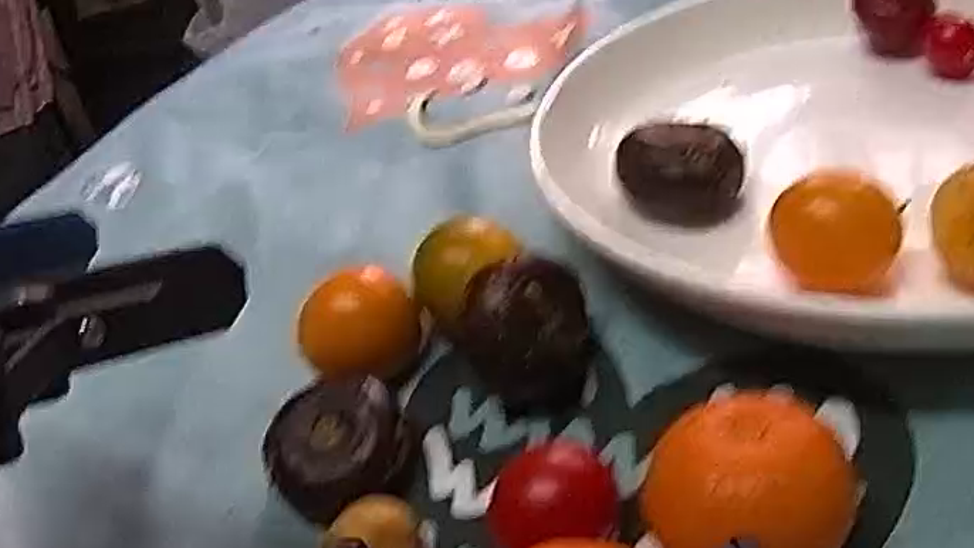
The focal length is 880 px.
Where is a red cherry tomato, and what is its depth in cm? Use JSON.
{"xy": [553, 491], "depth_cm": 19.2}
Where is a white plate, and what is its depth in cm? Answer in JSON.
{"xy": [774, 63], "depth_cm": 36.5}
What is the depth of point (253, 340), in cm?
30.6
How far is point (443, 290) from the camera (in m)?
0.26
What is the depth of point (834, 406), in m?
0.22
